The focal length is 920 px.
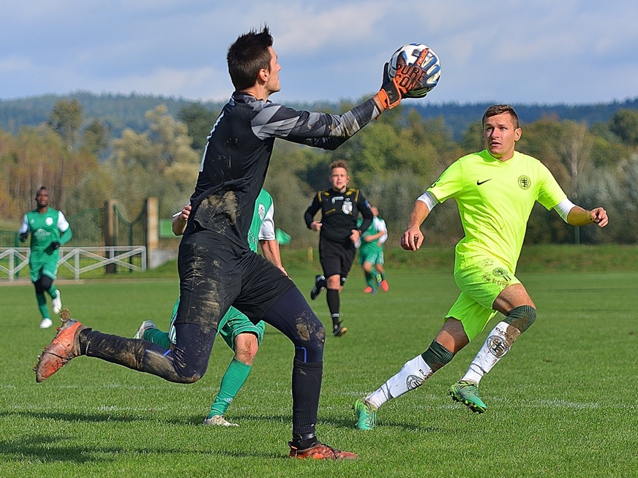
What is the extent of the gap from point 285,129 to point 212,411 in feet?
8.66

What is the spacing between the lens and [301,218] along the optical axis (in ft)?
233

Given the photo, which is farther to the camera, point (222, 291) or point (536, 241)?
point (536, 241)

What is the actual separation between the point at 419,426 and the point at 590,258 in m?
43.1

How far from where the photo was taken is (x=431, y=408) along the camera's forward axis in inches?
278

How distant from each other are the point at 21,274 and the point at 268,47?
1498 inches

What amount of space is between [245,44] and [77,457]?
8.60 ft

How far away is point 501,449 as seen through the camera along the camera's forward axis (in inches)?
214

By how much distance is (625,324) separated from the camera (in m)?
14.8

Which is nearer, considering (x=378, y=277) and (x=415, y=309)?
(x=415, y=309)

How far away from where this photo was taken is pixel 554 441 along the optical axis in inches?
223

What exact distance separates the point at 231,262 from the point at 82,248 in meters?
37.7

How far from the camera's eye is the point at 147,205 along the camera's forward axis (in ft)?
149

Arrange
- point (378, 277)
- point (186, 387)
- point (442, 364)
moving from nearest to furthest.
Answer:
point (442, 364) < point (186, 387) < point (378, 277)

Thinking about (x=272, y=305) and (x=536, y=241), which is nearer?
(x=272, y=305)

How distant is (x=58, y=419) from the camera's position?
6.77 meters

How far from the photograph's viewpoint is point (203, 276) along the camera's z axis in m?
5.00

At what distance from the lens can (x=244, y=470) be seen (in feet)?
16.4

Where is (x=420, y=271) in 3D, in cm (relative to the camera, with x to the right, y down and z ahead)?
(504, 162, 4560)

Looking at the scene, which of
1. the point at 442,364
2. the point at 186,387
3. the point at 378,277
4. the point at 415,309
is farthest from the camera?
the point at 378,277

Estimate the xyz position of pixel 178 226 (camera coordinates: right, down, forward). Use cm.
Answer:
(-93, -8, 606)

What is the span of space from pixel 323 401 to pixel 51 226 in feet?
33.1

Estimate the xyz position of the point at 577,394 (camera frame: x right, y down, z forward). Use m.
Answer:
(2.16, 1.30, 7.66)
